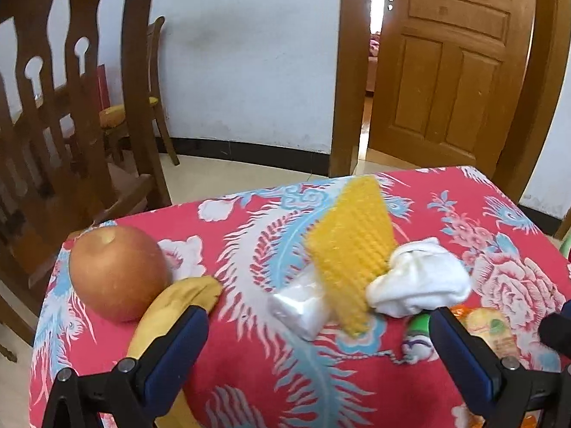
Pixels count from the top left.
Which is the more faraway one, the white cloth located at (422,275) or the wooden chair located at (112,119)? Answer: the wooden chair
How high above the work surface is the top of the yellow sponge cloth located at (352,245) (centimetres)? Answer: 6.8 cm
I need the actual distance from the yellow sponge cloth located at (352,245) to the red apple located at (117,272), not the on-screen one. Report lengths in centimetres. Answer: 14.5 cm
